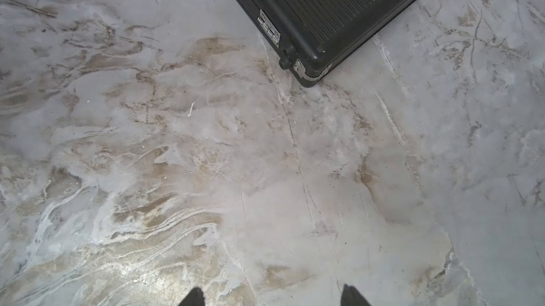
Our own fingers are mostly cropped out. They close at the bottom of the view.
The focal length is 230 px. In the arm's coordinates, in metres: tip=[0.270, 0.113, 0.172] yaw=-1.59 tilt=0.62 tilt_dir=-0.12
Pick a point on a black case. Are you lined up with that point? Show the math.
Black case: pixel (317, 10)
Spot straight below the gripper: (265, 240)
Gap right in the picture ~ 0.044 m
Gap up in the picture ~ 0.207 m
Picture right, in the arm's axes = (cos(yaw), sin(yaw)) = (cos(-1.59), sin(-1.59)) = (-0.019, -1.000)
Picture up, in the arm's axes = (-sin(yaw), cos(yaw)) = (1.000, -0.019)
Move = gap right * picture right + gap up * picture up = 0.044 * (-0.019, -1.000) + 0.207 * (1.000, -0.019) = (0.206, -0.048) m
Target = tip + move = (0.270, 0.113) + (0.206, -0.048) = (0.476, 0.065) m
Length of the move = sqrt(0.206**2 + (-0.048)**2) = 0.212 m
Lined up (within 0.02 m)? 0.212 >= 0.02, so no
